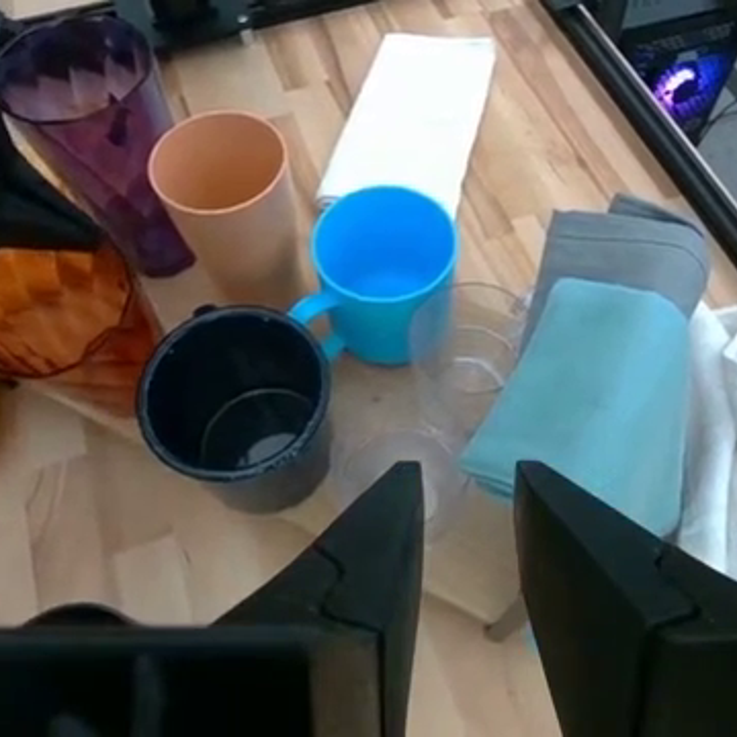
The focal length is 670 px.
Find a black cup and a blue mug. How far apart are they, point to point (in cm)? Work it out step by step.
Black cup: at (236, 377), depth: about 43.1 cm
Blue mug: at (385, 232), depth: about 44.2 cm
Difference in the image plane: about 13.6 cm
Depth difference = 44.2 - 43.1 = 1.1 cm
Total distance = sqrt(difference in the image plane^2 + depth difference^2) = sqrt(13.6^2 + 1.1^2) = 13.6 cm
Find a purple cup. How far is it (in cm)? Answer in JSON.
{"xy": [76, 91], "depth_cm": 39.0}
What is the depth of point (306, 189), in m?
0.591
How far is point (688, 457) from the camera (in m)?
0.416
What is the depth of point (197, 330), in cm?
37.5
